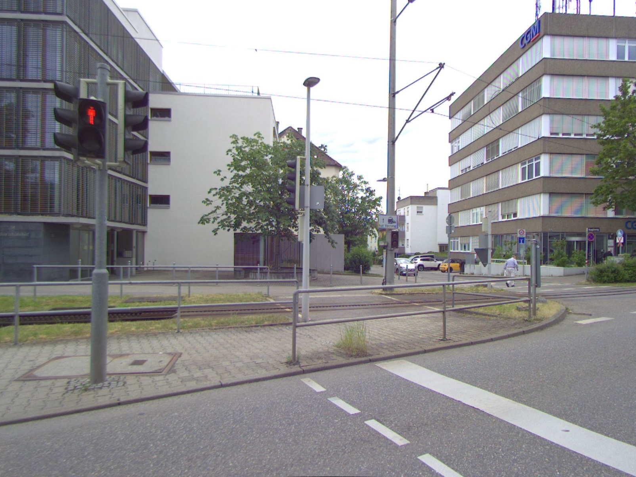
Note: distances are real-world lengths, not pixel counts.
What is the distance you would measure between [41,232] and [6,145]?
4.38 meters

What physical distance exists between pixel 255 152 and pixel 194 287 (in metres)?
8.06

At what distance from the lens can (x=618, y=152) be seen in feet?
72.5

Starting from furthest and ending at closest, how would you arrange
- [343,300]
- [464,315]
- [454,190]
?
[454,190] → [343,300] → [464,315]

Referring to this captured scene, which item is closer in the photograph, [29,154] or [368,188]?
[29,154]

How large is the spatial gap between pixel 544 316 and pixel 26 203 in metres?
23.5

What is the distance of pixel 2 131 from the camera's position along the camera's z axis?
1667 centimetres

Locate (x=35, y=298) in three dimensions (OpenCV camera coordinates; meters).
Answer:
(-7.51, 1.53, 10.71)

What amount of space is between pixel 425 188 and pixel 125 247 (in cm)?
6226

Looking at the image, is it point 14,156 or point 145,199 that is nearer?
point 14,156

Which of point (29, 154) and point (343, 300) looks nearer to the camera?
point (343, 300)

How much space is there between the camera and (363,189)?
1242 inches

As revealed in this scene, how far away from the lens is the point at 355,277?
2086cm

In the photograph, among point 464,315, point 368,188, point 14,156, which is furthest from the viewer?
point 368,188

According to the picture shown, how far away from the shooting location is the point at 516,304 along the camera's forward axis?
900 centimetres

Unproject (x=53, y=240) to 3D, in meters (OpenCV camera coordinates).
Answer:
(-10.63, 0.08, 16.18)

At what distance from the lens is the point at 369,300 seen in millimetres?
11574

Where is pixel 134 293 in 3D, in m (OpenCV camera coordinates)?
(-5.44, 1.58, 11.85)

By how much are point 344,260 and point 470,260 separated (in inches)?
508

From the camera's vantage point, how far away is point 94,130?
167 inches

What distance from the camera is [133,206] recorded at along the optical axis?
2373 centimetres

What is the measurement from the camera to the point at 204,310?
967 cm

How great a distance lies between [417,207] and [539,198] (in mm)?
34699
